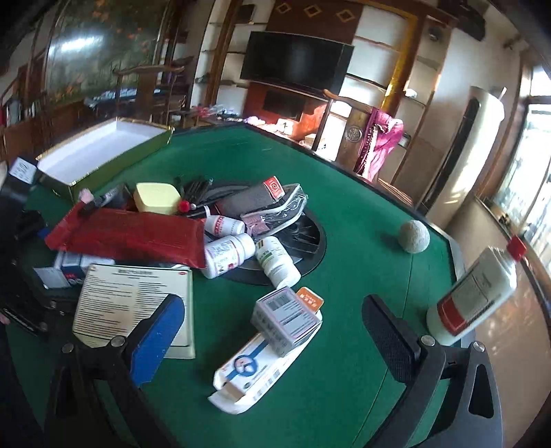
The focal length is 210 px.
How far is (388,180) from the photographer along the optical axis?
182.3 cm

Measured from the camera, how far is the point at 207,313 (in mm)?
197

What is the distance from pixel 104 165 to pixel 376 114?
1.201m

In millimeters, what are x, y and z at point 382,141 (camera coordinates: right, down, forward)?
(612, -519, 986)

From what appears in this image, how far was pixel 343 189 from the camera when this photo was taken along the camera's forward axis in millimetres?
514

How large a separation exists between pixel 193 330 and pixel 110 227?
136mm

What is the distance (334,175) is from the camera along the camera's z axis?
1.858ft

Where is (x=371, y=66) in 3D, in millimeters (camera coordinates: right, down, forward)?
(963, -1639, 1417)

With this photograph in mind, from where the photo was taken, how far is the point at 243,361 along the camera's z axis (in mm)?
155

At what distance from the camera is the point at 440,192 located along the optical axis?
1335 mm

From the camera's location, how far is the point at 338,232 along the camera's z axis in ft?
1.199

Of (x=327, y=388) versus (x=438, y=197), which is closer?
(x=327, y=388)

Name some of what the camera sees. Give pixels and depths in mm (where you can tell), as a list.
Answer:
- flat white box (248,372): 149 mm
- grey-green ball (415,237): 342 mm
- small lilac box (286,317): 164 mm
- red foil packet (127,234): 177 mm
- red-capped white bottle (475,293)

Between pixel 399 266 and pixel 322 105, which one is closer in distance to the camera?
pixel 399 266

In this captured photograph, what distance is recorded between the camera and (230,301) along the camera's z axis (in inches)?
8.42

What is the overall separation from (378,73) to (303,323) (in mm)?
2288

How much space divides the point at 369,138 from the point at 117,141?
1149mm

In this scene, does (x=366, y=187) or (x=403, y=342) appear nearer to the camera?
(x=403, y=342)
